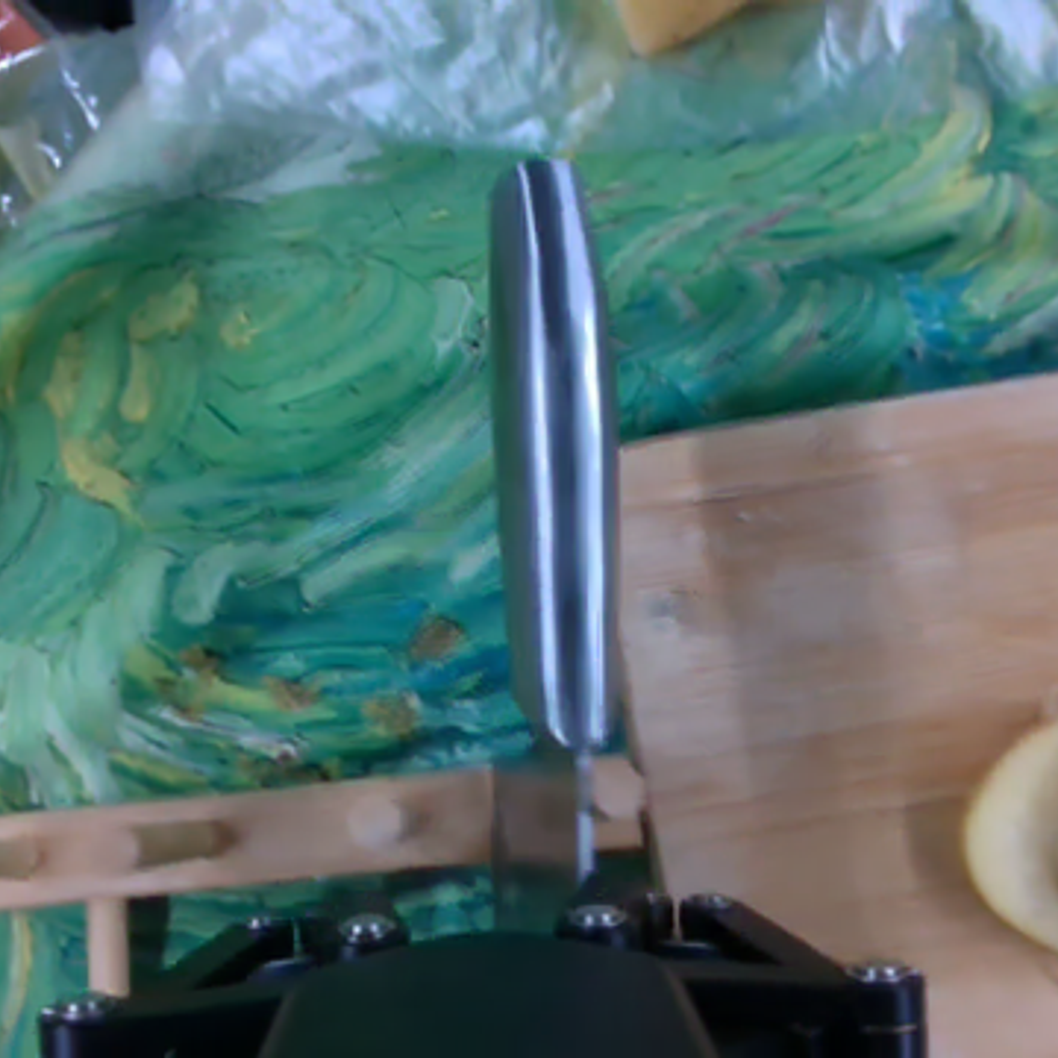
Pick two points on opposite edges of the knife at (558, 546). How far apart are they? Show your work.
True span ≈ 2.2 cm
Endpoints: (502, 546), (616, 546)
Span in the image = 616 - 502 = 114 px
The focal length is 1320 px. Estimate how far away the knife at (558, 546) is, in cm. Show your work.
Distance from the camera = focal length · true span / span in the image = 1320 · 2.2 / 114 = 25.5 cm
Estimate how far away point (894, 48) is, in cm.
35.9
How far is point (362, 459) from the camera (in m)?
0.337
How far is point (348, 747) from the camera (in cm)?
32.5
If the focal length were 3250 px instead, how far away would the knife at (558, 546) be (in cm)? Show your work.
Distance from the camera = focal length · true span / span in the image = 3250 · 2.2 / 114 = 62.7 cm
